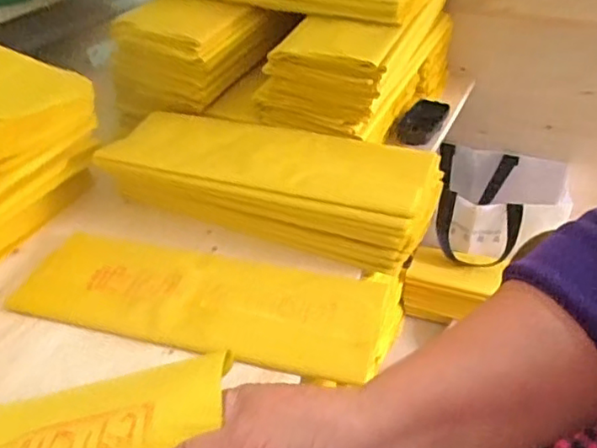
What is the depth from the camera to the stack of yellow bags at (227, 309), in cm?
59.3
